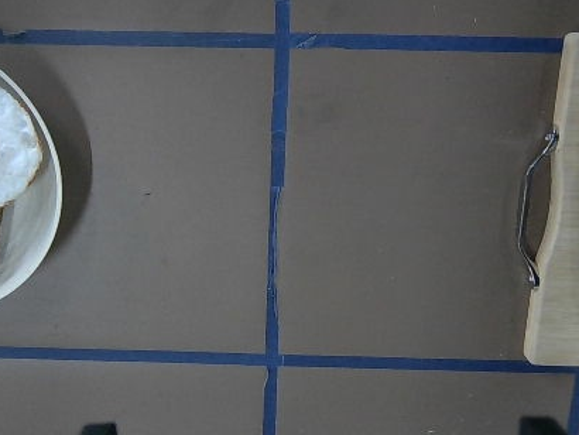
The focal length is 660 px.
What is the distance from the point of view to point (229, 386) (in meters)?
0.51

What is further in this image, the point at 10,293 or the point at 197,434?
the point at 197,434

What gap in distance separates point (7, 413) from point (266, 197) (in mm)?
270

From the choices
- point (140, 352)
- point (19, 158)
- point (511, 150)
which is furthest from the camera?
point (140, 352)

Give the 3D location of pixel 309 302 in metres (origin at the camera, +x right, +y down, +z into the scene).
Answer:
(0.015, 0.063, 0.489)

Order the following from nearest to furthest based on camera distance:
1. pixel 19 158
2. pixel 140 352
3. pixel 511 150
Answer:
1. pixel 19 158
2. pixel 511 150
3. pixel 140 352

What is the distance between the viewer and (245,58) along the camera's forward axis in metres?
0.44

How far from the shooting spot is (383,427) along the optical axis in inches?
20.43

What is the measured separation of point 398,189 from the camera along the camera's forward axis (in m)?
0.47

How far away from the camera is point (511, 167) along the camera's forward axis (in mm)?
463

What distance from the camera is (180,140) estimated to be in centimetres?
45.4

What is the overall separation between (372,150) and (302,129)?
5.0 centimetres

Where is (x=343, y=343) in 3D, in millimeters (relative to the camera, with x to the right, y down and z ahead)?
(41, 95, 499)

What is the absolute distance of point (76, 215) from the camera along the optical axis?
468 millimetres

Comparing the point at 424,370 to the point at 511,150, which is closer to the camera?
the point at 511,150

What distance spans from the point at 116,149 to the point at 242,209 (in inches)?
3.86

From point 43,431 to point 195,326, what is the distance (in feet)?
0.51

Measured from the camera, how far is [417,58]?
1.445 ft

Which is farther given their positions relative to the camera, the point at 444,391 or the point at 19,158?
the point at 444,391

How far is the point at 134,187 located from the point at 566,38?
0.31m

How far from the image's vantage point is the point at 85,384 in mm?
507

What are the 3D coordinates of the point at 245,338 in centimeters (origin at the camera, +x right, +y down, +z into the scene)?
(-3.4, 9.1, 49.7)

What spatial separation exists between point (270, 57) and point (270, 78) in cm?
1.4
